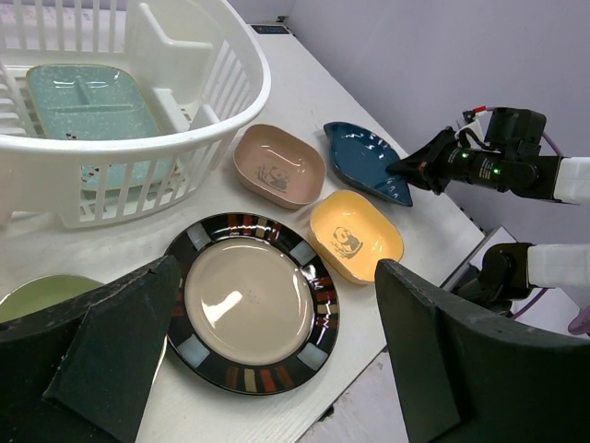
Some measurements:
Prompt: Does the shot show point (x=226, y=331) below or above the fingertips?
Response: below

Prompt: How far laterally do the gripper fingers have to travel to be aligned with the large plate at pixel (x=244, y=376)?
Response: 39 millimetres to the left

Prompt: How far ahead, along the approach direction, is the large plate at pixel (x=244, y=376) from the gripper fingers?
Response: around 32 millimetres

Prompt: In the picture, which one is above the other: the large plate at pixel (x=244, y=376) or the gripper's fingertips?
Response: the gripper's fingertips

